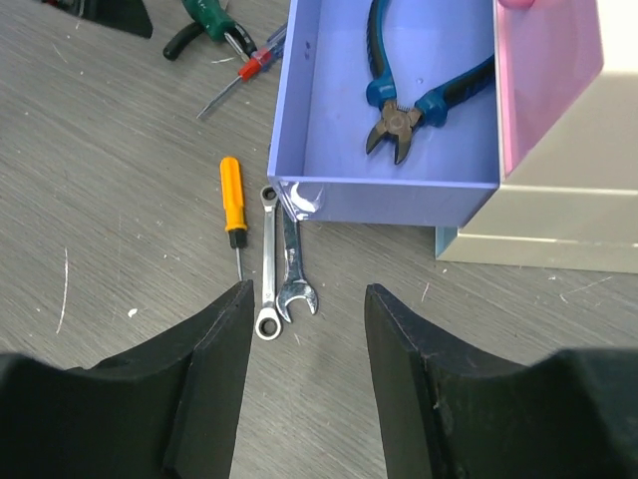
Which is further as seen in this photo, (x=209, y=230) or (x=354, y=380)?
(x=209, y=230)

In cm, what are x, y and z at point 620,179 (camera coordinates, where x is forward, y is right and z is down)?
(16.2, 12.8, -2.7)

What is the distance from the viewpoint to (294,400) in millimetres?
317

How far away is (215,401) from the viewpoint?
9.2 centimetres

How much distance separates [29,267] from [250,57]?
0.988ft

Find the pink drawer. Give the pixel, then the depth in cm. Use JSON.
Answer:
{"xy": [543, 90], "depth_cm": 14.1}

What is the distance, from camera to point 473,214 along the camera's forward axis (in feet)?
0.73

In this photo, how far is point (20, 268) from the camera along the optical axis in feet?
1.23

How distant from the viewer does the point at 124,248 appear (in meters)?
0.37

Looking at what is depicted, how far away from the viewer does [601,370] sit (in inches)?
1.27

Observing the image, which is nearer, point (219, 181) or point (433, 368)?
point (433, 368)

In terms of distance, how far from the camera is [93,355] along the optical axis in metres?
0.34

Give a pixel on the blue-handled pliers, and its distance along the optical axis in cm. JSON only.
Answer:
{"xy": [433, 108], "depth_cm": 25.4}

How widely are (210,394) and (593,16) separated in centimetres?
14.6

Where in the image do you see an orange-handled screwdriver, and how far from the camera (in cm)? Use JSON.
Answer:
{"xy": [231, 195], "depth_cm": 35.1}

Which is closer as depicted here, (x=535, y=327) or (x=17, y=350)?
(x=535, y=327)

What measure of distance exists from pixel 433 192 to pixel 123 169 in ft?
1.05

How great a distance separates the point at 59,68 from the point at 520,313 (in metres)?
0.53

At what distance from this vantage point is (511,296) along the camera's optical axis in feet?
1.05

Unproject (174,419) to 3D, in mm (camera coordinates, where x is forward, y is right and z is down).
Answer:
(67, -24, 30)
